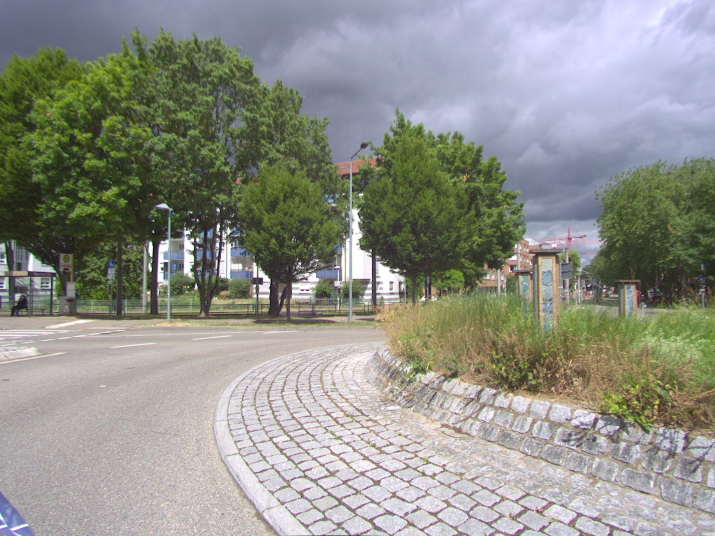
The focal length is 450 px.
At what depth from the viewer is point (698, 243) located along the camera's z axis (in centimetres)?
4035

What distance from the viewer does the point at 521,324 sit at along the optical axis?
4.20 meters

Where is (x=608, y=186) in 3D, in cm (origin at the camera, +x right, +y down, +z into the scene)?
(3871, -1230, 7078)

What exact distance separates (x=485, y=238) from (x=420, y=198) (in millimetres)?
8982

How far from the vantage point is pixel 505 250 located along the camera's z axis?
29051 millimetres

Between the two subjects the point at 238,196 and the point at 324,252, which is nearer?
the point at 324,252

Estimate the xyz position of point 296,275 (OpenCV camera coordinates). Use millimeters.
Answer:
(-2763, 320, 19896)

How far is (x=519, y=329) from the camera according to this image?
159 inches

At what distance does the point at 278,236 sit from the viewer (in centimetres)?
1838

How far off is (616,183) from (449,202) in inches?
2427

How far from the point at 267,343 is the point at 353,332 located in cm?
625

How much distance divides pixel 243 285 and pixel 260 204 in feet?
113

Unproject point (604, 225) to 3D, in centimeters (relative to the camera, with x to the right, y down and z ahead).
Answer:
(3618, -608, 6721)

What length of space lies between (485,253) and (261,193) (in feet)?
49.5

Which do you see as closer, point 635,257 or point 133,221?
point 133,221

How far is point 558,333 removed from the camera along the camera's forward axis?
13.0ft

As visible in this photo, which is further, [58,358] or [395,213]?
[395,213]

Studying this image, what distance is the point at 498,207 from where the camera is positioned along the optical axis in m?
34.2

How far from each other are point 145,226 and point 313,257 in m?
11.0

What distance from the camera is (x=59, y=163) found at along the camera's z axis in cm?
1943

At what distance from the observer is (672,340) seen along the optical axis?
3.56 metres

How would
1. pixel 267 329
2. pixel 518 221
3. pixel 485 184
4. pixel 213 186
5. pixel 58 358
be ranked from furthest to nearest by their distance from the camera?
pixel 485 184
pixel 518 221
pixel 213 186
pixel 267 329
pixel 58 358

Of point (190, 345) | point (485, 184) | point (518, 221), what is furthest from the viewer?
point (485, 184)
